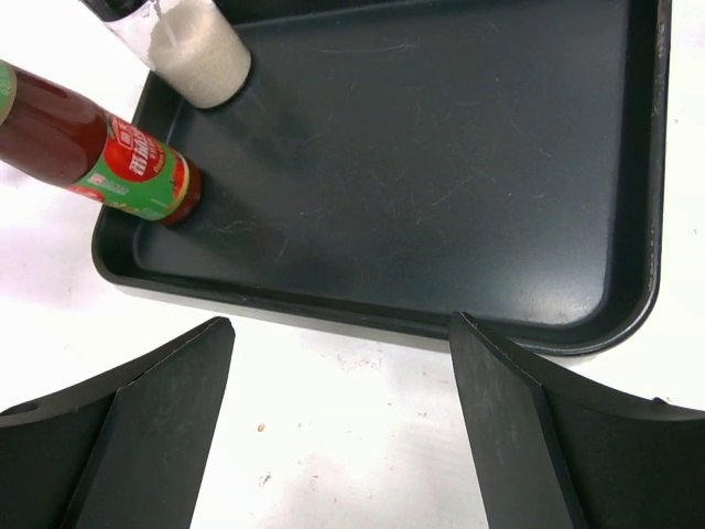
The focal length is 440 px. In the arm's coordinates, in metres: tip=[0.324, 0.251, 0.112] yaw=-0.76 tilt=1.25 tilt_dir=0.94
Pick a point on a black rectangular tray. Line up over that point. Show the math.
Black rectangular tray: at (416, 162)
Going straight down, the gripper lands at: (408, 360)
Error right in the image: about 0.013 m
Error up in the image: about 0.114 m
Image right, in the arm's axes = (cos(yaw), sin(yaw)) = (cos(-0.76), sin(-0.76)) = (0.725, -0.689)
Image up, in the arm's axes = (-sin(yaw), cos(yaw)) = (0.689, 0.725)
Move = error right * image right + error up * image up = 0.013 * (0.725, -0.689) + 0.114 * (0.689, 0.725) = (0.088, 0.074) m
Target = tip + move = (0.324, 0.251) + (0.088, 0.074) = (0.412, 0.325) m
Distance to move = sqrt(0.088^2 + 0.074^2) = 0.115 m
Lined up to begin with (within 0.02 m)? 0.115 >= 0.02, so no
